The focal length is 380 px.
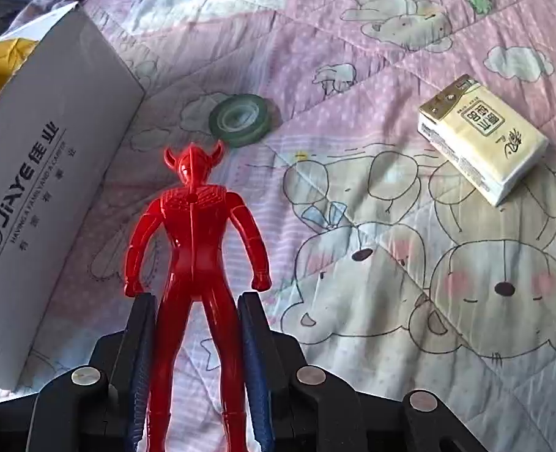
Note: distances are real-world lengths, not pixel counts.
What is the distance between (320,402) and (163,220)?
0.080 meters

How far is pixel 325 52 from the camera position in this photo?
0.977 feet

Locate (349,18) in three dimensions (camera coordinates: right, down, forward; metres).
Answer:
(0.076, -0.191, 0.313)

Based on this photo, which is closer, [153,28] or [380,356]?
[380,356]

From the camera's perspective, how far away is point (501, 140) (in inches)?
7.55

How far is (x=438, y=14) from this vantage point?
11.25 inches

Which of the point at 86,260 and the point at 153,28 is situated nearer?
the point at 86,260

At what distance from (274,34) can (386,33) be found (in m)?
0.108

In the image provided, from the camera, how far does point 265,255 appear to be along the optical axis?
132 mm

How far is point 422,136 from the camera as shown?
0.237m

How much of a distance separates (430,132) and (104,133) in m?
0.258

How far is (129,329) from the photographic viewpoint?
0.093 m

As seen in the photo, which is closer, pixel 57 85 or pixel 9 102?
pixel 9 102

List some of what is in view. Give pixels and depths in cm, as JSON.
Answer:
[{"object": "quilt", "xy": [473, 352], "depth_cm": 17.1}]

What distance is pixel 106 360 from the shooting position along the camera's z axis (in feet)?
0.267

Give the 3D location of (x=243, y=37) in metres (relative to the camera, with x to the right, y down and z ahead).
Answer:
(-0.027, -0.187, 0.340)

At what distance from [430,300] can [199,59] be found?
301mm

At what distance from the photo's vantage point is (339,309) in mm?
201
